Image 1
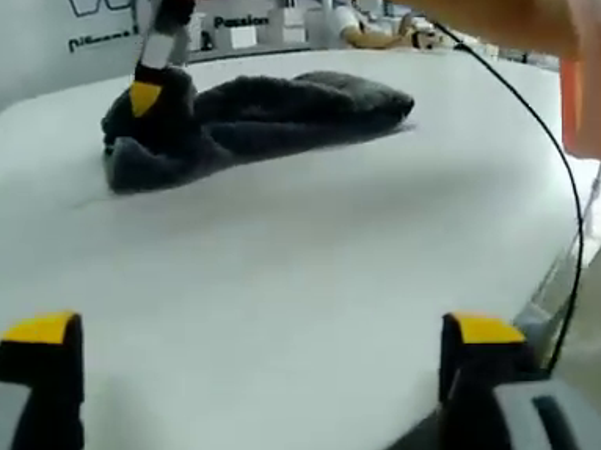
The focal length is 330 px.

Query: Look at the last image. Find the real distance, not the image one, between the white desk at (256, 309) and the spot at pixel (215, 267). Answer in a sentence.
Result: It comes to 41 mm.
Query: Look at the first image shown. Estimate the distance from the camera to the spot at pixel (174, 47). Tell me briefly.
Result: Roughly 231 mm from the viewpoint.
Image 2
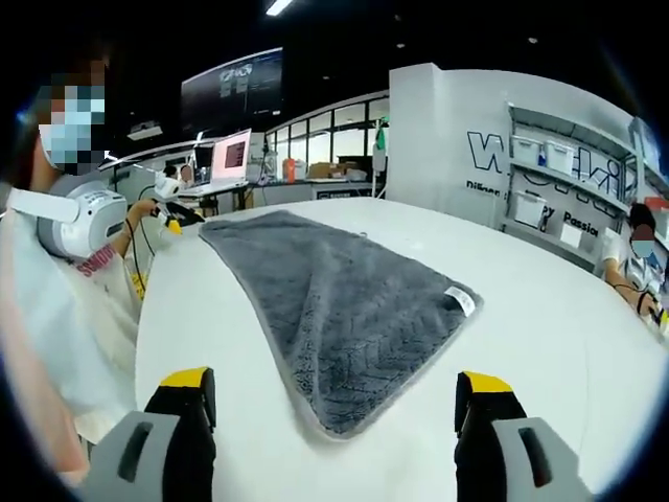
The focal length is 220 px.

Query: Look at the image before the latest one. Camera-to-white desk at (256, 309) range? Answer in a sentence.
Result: It's 160 mm away.
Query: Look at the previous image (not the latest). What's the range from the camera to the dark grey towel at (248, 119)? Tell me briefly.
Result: Estimated at 296 mm.
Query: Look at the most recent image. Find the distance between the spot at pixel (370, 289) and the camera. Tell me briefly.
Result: 317 mm or so.
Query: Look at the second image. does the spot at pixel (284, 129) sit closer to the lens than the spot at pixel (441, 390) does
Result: no
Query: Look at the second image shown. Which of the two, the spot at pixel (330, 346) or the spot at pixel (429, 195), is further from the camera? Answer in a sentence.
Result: That would be the spot at pixel (429, 195).
